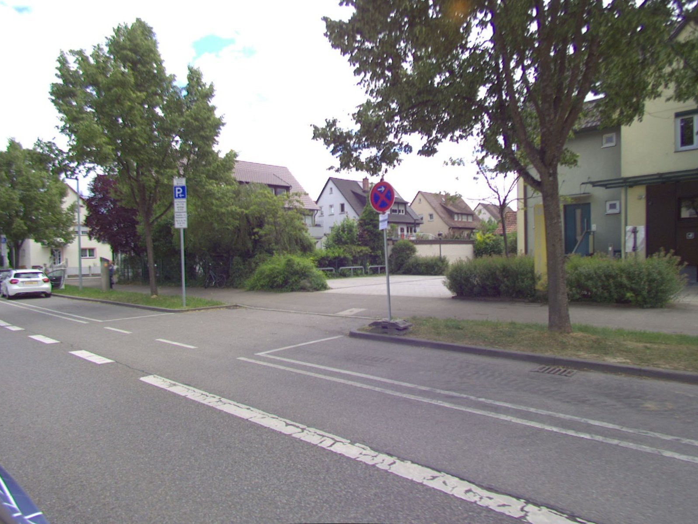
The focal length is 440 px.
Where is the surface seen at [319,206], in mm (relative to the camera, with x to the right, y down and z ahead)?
(-3779, -6943, 56168)

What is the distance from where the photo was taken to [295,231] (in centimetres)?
2248

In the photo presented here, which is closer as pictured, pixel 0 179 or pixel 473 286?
pixel 473 286

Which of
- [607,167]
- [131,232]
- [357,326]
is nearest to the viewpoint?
[357,326]

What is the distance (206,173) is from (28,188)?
27.3 m

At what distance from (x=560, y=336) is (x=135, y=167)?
17542 mm

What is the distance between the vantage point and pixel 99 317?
1300cm

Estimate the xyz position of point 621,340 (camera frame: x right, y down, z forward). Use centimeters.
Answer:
(414, 116, 669)

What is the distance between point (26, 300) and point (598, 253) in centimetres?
2589

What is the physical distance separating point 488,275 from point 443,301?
143 cm

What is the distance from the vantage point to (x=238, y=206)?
20.1m

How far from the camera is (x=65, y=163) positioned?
13807 mm

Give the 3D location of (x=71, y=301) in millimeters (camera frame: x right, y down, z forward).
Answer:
(-12718, 1748, 19771)

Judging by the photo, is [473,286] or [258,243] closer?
[473,286]

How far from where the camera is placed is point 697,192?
15.0 meters

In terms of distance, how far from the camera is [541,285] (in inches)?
450

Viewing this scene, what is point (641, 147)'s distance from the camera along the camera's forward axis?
53.1 ft

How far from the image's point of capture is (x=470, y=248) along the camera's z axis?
117 ft

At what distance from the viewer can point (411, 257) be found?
90.9ft

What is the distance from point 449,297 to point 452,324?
4.53 meters

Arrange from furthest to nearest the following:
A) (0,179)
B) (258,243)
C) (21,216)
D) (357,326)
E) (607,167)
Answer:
(21,216)
(0,179)
(258,243)
(607,167)
(357,326)

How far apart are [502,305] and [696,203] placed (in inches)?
536

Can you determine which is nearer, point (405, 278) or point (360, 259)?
point (405, 278)
